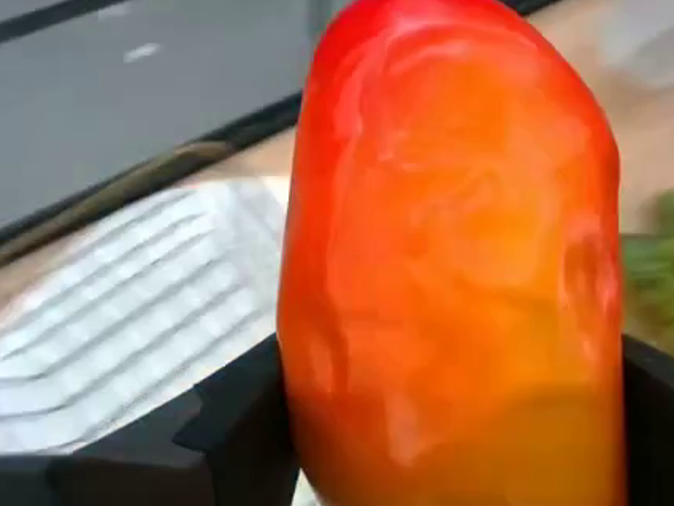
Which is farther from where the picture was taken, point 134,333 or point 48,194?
point 48,194

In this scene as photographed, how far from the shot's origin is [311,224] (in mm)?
80

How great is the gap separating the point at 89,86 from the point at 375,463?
164.7cm

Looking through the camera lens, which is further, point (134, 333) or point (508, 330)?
point (134, 333)

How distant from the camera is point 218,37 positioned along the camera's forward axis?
5.097 ft

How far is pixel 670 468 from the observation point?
0.226 ft

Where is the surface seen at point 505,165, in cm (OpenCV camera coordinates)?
(2.4, -1.2, 7.1)

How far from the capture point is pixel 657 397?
71 mm

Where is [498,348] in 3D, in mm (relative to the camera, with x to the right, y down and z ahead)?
(22, 13, 67)

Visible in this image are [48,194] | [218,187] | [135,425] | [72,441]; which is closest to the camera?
[135,425]

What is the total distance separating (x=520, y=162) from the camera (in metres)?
0.071

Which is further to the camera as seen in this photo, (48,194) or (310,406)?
(48,194)

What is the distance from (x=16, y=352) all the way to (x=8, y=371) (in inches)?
0.55

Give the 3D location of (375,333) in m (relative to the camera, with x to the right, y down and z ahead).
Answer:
(0.005, 0.011, 0.071)

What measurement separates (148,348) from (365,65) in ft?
1.233

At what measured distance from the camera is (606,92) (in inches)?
20.19

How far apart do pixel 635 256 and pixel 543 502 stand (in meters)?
0.396

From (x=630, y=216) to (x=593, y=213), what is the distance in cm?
46.2

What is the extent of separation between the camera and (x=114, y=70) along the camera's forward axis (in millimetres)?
1514

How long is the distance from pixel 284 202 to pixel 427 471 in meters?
0.400

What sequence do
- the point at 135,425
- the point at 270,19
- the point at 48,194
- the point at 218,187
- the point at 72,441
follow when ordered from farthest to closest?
the point at 270,19 → the point at 48,194 → the point at 218,187 → the point at 72,441 → the point at 135,425

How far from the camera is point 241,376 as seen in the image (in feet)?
0.255

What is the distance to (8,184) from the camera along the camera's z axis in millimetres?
1385
